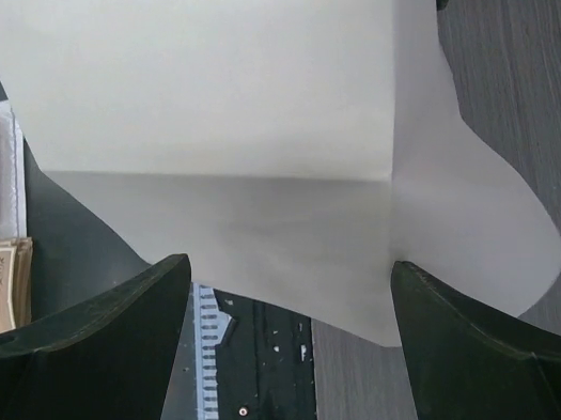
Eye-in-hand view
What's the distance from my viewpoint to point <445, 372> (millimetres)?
96 mm
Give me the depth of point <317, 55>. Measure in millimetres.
116 mm
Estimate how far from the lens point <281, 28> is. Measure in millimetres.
116 mm
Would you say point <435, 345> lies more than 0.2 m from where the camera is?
no
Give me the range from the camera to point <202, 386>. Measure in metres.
0.448 m
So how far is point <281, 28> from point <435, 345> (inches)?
3.7 in
